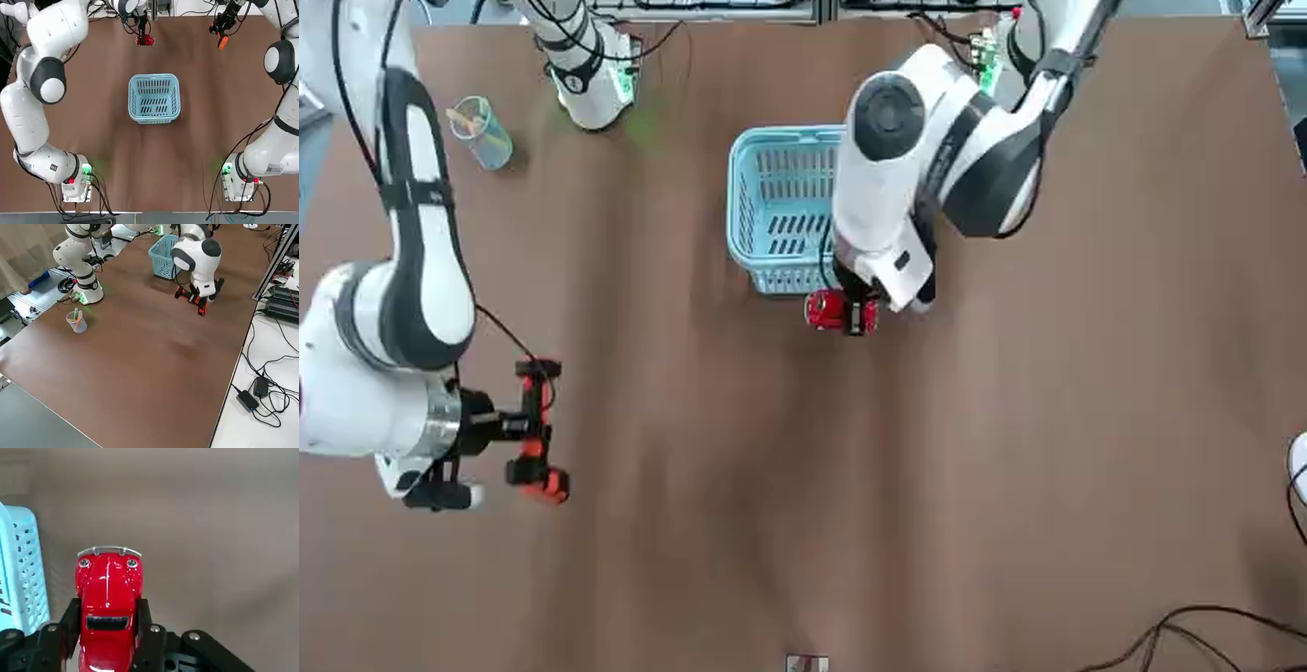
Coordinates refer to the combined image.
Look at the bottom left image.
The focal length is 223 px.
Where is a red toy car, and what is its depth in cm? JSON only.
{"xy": [106, 594], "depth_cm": 12.9}
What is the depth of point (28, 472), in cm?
41.0
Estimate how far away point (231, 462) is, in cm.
40.6
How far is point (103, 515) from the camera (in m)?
0.42
